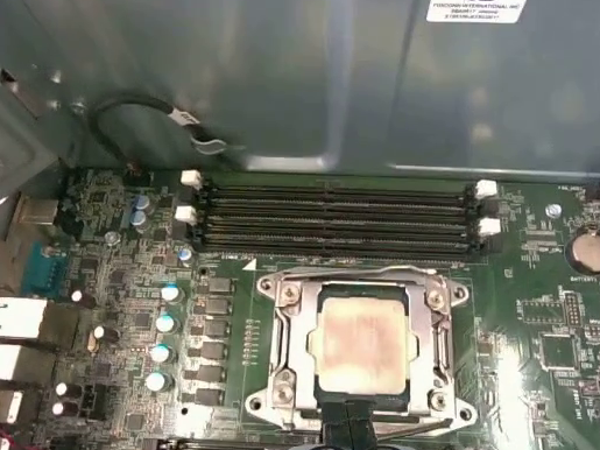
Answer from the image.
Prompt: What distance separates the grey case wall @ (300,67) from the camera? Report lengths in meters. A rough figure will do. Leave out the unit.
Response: 0.18

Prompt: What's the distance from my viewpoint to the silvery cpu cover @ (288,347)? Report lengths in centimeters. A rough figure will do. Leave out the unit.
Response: 21

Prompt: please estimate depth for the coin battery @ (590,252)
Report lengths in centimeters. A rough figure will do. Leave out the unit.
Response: 22

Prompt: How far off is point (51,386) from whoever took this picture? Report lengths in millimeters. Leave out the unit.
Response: 212

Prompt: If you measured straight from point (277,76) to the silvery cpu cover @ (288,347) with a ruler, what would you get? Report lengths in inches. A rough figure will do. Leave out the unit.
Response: 5

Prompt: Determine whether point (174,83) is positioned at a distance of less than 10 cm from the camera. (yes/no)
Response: no

